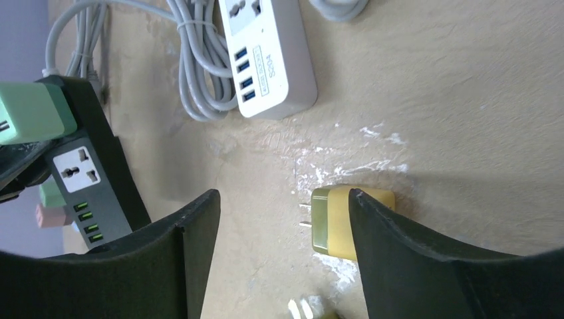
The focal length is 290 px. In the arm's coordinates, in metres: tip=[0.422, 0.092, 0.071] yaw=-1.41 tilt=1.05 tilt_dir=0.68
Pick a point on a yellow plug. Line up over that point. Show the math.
Yellow plug: at (336, 226)
Going straight down, the gripper lands at: (322, 187)
Offset right in the image: about 0.012 m
Offset up in the image: about -0.022 m
Image right, in the arm's axes = (cos(yaw), sin(yaw)) = (cos(-1.41), sin(-1.41)) = (0.160, -0.987)
Image up, in the arm's axes = (-sin(yaw), cos(yaw)) = (0.987, 0.160)
Move = offset right * image right + offset up * image up = 0.012 * (0.160, -0.987) + (-0.022) * (0.987, 0.160) = (-0.020, -0.015) m
New position = tip + move = (0.422, 0.092) + (-0.020, -0.015) = (0.402, 0.077) m
Length of the move = sqrt((-0.020)^2 + (-0.015)^2) = 0.025 m
Already lined up (within 0.02 m)? 0.025 >= 0.02, so no
